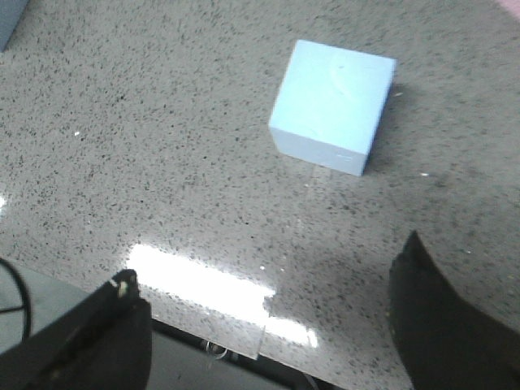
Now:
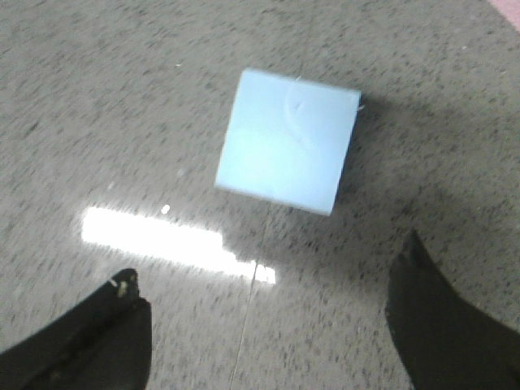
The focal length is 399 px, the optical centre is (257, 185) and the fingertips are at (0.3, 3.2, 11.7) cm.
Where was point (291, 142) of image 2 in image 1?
[334, 95]
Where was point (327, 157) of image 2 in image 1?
[364, 108]
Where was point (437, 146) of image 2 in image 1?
[469, 129]
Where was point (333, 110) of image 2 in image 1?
[371, 72]
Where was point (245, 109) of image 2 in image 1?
[298, 66]
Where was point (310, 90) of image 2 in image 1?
[353, 55]
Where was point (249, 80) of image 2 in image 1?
[302, 46]
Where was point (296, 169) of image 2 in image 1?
[337, 116]
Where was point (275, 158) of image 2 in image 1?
[320, 107]
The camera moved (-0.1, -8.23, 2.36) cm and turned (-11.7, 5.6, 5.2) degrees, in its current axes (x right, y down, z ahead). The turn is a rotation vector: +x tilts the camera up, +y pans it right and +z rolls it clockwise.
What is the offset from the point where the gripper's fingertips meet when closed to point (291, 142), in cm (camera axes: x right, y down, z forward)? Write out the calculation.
Same point in image 1: (334, 95)
Lens distortion: small
Corrected for the turn = (334, 95) rotated by (11.7, -5.6, -5.2) degrees = (285, 0)
Disparity in y = 0 - 142 = -142 px
Pixels from centre = 0 - 185 = -185 px
Depth = (focal length · move down - pixels from centre · move ahead) / disparity = (399 · (-8.23) - (-185) · 2.36) / (-142) = (-3283.77 - (-436.6)) / (-142) = -2847.17 / (-142) = 20.1 cm
Right of the camera = (x - centre x) · depth / focal length = (291 - 257) · 20.1 / 399 = 1.7 cm
Down from the camera = (y - centre y) · depth / focal length = (142 - 185) · 20.1 / 399 = -2.2 cm
Offset = (right, down, depth) - fingertips = (1.7, -2.2, 20.1) - (0.3, 3.2, 11.7) = (1.4, -5.4, 8.4) cm
Would closing now pinch that exact spot? no
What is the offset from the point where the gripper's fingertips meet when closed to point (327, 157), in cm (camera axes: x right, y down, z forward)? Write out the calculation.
Same point in image 1: (364, 108)
Lens distortion: small
Corrected for the turn = (364, 108) rotated by (11.7, -5.6, -5.2) degrees = (317, 13)
Disparity in y = 13 - 157 = -144 px
Pixels from centre = 13 - 185 = -172 px
Depth = (focal length · move down - pixels from centre · move ahead) / disparity = (399 · (-8.23) - (-172) · 2.36) / (-144) = (-3283.77 - (-405.92)) / (-144) = -2877.85 / (-144) = 20.0 cm
Right of the camera = (x - centre x) · depth / focal length = (327 - 257) · 20.0 / 399 = 3.5 cm
Down from the camera = (y - centre y) · depth / focal length = (157 - 185) · 20.0 / 399 = -1.4 cm
Offset = (right, down, depth) - fingertips = (3.5, -1.4, 20.0) - (0.3, 3.2, 11.7) = (3.2, -4.6, 8.3) cm
Would closing now pinch that exact spot? no
